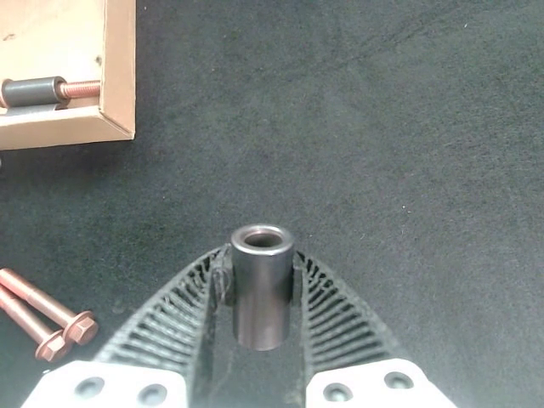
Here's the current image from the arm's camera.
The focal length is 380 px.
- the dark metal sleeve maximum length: 4 centimetres
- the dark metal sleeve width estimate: 2 centimetres
